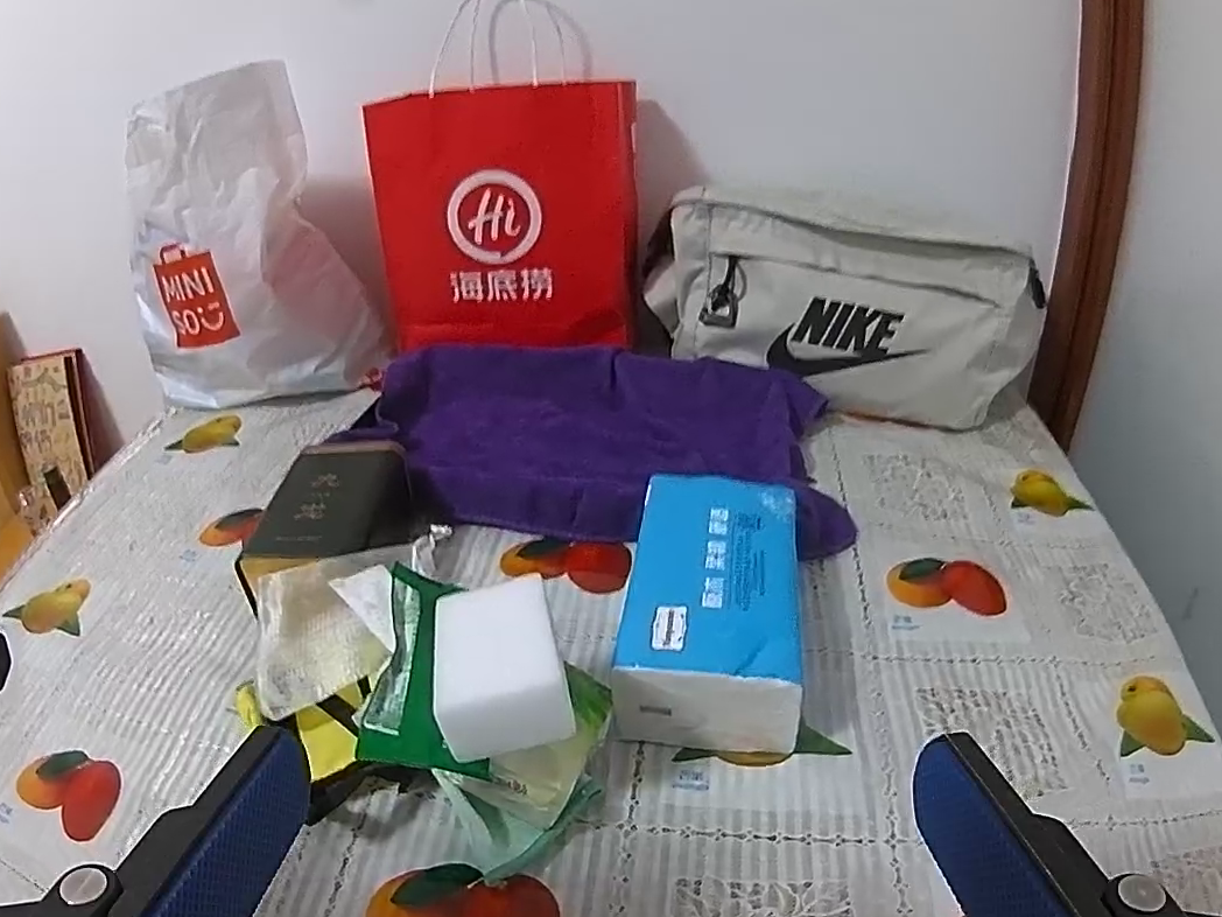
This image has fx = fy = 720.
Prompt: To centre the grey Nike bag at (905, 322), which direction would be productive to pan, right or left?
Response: right

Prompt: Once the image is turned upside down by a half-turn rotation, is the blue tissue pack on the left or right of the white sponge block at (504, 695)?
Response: left

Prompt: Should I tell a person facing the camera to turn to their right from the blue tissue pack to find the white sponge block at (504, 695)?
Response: yes

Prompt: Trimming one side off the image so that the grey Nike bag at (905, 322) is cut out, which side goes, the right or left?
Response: right

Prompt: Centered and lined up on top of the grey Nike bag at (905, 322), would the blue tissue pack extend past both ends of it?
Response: no

